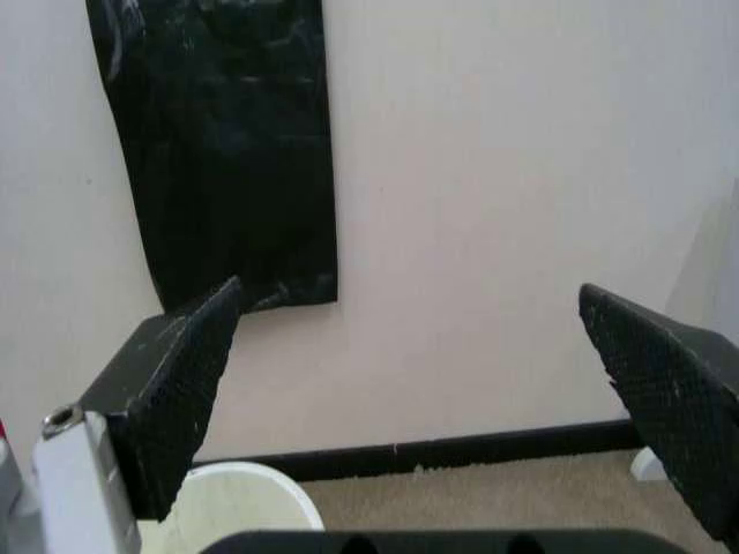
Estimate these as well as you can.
Point (x=82, y=114) and point (x=340, y=480): which one is nearer to the camera?
=> point (x=82, y=114)
What distance separates point (x=718, y=109) from the camera (centimetres)? Round it.
=> 61cm
camera to point (x=349, y=352) distance pls
Report lengths in centimetres. Round it.
=> 72cm
Please give distance of point (x=340, y=480) from point (x=82, y=114). Report lengths in centimetres. Round it.
=> 68cm
Looking at this photo, what's the depth of point (x=402, y=59) (centimetres)? Round it.
=> 59cm
In the actual world, point (x=402, y=59) is how far from point (x=338, y=483) (centimetres)? Round it.
=> 61cm
